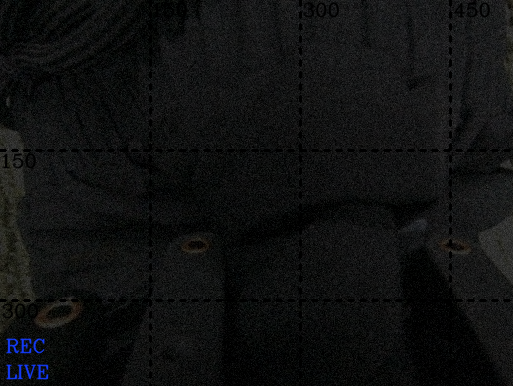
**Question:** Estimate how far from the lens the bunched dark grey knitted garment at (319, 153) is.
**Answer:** approx. 7.2 centimeters

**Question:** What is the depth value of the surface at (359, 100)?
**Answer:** approx. 7.1 centimeters

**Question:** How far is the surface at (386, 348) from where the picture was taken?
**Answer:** approx. 6.0 centimeters

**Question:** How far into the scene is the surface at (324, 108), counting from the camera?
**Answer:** approx. 7.2 centimeters

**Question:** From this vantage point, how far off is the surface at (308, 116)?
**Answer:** approx. 7.3 centimeters

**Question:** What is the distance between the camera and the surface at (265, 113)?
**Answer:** approx. 7.5 centimeters

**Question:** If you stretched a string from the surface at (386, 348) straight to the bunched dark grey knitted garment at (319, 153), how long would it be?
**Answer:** approx. 3.9 centimeters

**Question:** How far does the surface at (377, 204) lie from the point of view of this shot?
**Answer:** approx. 7.2 centimeters

